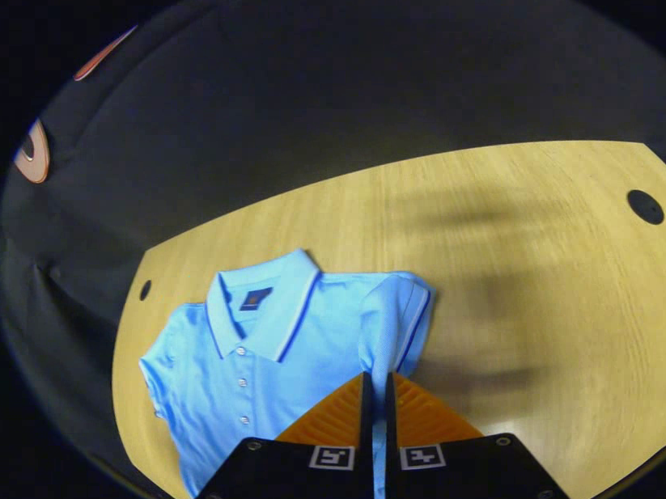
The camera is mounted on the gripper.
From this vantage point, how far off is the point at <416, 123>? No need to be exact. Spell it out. twenty-two centimetres
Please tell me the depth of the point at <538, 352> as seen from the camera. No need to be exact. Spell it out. twelve centimetres
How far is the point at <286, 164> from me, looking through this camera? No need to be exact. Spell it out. twenty-nine centimetres
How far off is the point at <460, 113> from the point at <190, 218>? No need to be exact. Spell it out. forty-four centimetres
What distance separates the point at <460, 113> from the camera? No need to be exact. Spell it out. twenty centimetres
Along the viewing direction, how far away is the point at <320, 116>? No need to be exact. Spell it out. twenty-two centimetres
